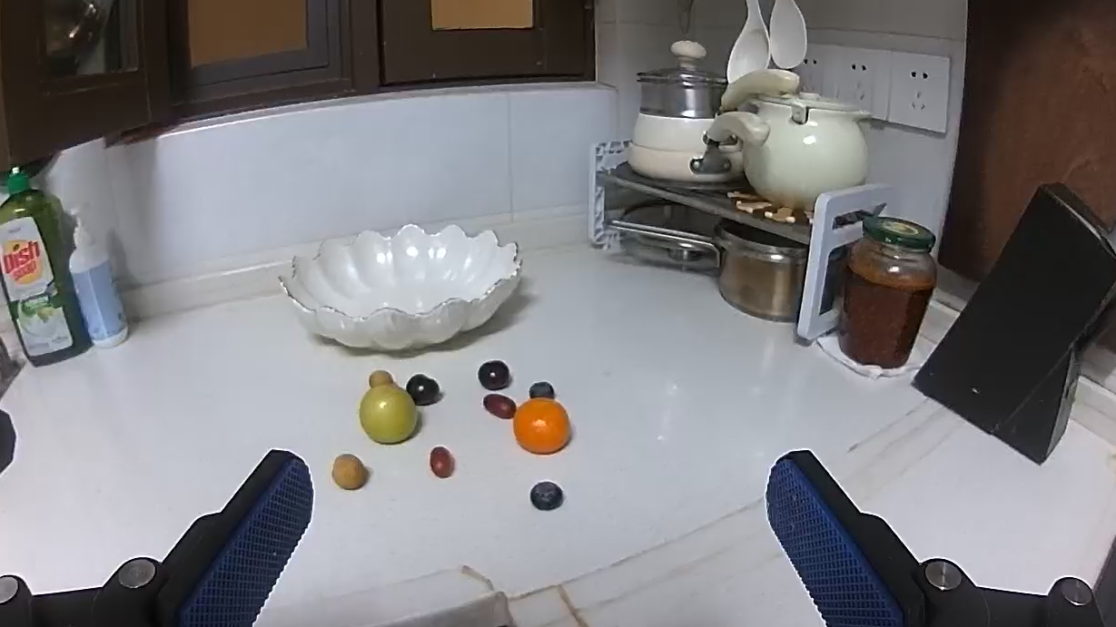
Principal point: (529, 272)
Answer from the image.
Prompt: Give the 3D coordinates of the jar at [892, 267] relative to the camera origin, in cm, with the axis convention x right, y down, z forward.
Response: (34.7, -2.0, 47.4)

